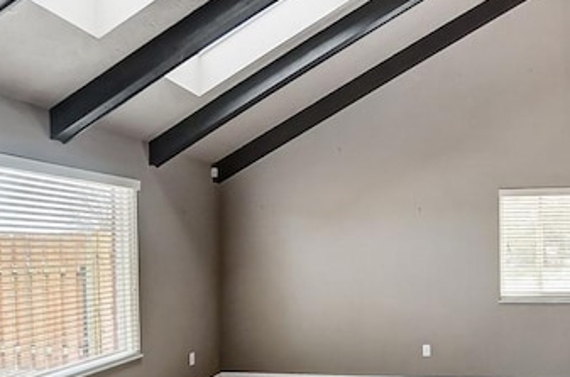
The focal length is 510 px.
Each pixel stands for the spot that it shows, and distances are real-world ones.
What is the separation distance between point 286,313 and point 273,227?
95 centimetres

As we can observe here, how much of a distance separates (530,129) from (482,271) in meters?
1.52

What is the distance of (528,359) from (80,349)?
13.0ft

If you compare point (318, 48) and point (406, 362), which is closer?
point (318, 48)

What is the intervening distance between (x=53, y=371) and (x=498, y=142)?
4258 millimetres

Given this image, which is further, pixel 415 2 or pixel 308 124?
pixel 308 124

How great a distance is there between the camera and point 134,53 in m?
3.47

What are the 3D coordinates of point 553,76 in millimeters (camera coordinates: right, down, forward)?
(2690, -1129, 4819)

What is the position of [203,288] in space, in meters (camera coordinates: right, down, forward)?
(-0.81, 1.05, 5.45)

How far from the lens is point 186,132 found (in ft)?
15.2

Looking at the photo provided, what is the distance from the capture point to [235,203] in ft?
19.1

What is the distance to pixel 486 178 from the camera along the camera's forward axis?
4.93 metres

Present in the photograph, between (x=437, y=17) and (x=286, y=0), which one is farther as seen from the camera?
(x=437, y=17)

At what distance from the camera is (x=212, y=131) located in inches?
183

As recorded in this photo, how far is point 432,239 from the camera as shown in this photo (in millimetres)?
5051

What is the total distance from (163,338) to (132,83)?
7.82ft

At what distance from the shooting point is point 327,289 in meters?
5.37

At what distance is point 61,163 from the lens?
12.7 feet

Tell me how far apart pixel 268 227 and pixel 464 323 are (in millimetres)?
2343

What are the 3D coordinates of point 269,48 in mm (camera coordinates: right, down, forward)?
(-77, -1003, 3917)

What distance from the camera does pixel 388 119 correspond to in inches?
210
